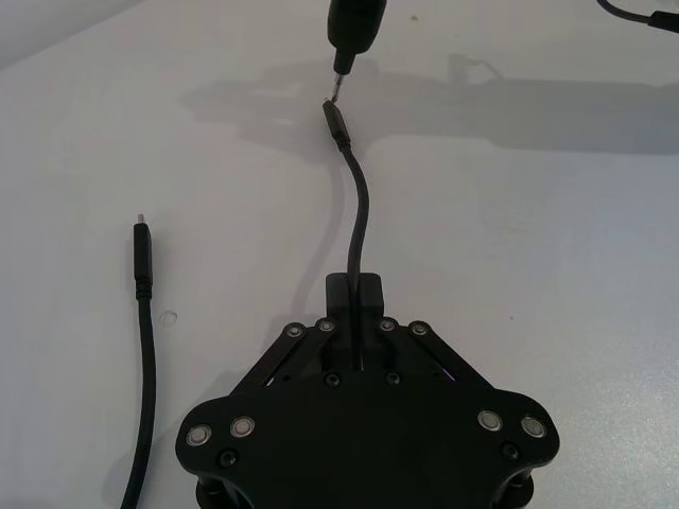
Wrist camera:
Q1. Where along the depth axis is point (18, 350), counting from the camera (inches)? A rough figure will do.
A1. 7 inches

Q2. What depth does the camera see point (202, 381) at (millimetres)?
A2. 162 millimetres

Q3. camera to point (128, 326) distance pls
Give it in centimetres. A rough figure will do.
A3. 17 centimetres

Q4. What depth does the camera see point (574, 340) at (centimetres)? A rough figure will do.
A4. 17 centimetres

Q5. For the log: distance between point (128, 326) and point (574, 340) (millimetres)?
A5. 182 millimetres

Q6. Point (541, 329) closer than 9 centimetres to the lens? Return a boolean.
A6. False

